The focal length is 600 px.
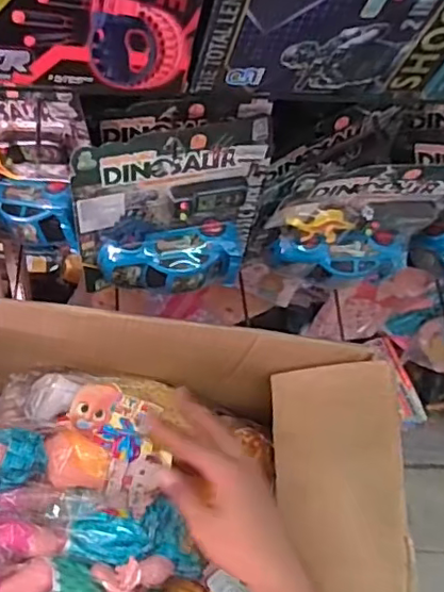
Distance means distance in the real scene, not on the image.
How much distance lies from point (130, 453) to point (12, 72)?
1.203 feet

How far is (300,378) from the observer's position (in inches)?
26.32

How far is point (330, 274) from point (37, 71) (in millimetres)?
429

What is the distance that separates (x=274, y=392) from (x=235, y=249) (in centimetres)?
16.9

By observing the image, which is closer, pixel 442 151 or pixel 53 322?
pixel 53 322

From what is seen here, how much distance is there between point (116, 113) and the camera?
23.05 inches

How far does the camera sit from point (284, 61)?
448 mm

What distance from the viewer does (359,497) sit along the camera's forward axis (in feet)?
1.99

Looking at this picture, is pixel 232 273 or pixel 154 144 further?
pixel 232 273

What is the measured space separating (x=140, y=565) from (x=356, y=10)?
52.9 centimetres

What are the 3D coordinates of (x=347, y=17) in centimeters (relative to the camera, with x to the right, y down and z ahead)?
(7.6, -18.1, 42.5)

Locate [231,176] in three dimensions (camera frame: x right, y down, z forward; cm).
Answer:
(0.3, -12.0, 62.6)

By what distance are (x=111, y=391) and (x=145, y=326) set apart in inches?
3.12

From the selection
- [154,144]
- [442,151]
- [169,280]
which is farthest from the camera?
[442,151]

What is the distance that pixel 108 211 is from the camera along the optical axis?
610 mm

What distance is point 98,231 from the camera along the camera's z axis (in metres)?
0.63

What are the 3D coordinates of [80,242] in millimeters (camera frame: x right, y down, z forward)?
(-157, -58, 634)

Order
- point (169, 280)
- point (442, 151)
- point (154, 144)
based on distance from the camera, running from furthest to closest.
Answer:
point (442, 151)
point (169, 280)
point (154, 144)

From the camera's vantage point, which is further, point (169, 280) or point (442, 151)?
point (442, 151)

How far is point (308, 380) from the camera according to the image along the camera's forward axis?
2.171 ft

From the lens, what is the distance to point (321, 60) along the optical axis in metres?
0.46

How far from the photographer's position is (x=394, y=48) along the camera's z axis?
0.46 metres

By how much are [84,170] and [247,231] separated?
0.22 metres
